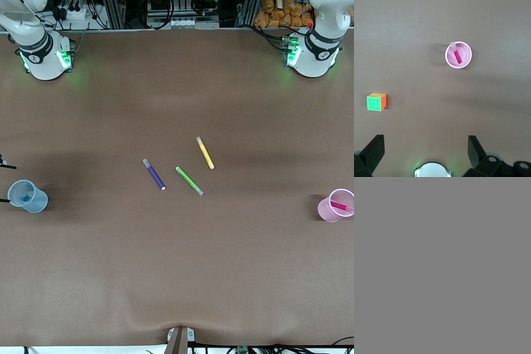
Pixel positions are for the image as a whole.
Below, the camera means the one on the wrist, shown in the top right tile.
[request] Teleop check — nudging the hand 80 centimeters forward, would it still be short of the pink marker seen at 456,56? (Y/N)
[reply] N
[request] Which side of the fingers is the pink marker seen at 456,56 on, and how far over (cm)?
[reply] right 8.8 centimeters
